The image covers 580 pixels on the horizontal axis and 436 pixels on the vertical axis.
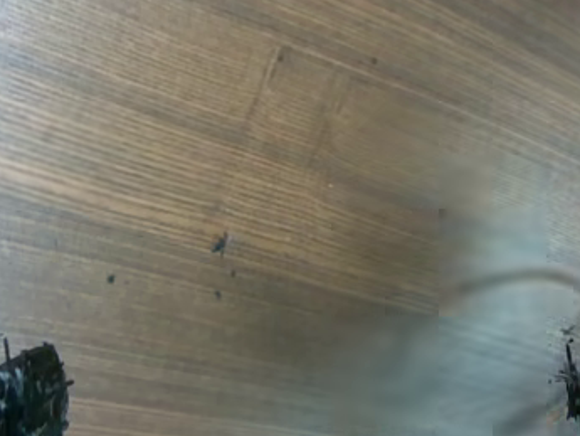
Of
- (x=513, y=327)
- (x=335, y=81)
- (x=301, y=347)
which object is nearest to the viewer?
(x=335, y=81)

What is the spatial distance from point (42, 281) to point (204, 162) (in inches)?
3.40

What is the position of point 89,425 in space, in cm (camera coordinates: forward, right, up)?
(26.7, -9.3, -9.6)

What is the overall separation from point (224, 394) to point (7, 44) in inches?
7.31

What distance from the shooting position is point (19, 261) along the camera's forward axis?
24.2 centimetres

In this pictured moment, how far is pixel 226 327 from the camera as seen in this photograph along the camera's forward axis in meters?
0.27

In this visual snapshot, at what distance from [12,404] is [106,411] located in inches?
7.84

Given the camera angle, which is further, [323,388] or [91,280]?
[323,388]

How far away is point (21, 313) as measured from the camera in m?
0.25

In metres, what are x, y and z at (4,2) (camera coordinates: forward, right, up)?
(0.217, -0.111, 0.084)

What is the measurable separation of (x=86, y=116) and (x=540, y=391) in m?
0.30

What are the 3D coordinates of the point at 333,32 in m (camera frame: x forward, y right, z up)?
(0.250, 0.021, 0.087)

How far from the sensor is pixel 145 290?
0.846 feet

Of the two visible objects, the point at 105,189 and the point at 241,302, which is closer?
the point at 105,189

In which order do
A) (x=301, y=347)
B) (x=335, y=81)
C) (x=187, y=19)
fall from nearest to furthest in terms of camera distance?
(x=187, y=19) < (x=335, y=81) < (x=301, y=347)

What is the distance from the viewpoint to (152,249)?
0.834 feet

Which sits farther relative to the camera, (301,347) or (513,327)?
(513,327)

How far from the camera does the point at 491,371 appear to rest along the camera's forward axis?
320 millimetres

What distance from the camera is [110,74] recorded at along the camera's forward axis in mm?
232

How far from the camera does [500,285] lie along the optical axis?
1.008 feet

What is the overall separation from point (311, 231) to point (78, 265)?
0.11m

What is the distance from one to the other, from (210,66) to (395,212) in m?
0.12

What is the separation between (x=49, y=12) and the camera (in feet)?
0.73
